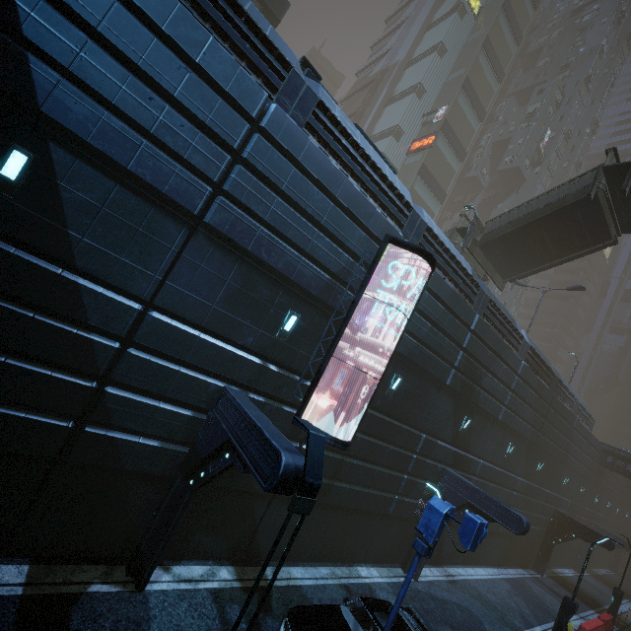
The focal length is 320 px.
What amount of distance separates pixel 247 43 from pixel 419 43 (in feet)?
150

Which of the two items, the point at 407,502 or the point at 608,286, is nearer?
the point at 407,502

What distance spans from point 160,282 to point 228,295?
1.62m

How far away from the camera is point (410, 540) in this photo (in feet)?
48.9

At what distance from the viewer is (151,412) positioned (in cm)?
752

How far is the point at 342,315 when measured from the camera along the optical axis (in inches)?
402

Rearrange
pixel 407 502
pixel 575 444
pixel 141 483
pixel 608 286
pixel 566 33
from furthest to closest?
pixel 608 286
pixel 566 33
pixel 575 444
pixel 407 502
pixel 141 483

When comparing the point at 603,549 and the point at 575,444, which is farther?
the point at 603,549

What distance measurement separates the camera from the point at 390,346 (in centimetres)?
1166

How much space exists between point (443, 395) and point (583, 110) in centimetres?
6190

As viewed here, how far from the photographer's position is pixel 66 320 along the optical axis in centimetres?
654

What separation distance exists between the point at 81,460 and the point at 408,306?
10.6 m

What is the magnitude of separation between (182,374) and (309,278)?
4.26 metres

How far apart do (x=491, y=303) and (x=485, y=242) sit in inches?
206

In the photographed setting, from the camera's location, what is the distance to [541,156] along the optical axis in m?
43.4

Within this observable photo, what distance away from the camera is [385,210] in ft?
36.7

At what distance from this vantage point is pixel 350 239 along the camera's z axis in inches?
388

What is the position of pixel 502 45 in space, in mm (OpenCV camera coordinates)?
(22855, -32986, 38594)

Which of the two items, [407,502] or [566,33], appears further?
[566,33]

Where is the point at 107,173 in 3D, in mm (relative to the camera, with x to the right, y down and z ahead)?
(-4278, -2937, 6504)

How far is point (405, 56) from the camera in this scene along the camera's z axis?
42094 millimetres

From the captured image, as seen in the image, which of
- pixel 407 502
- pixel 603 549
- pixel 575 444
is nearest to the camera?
pixel 407 502

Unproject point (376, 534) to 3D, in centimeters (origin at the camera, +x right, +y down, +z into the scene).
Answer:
(257, 931, 1338)
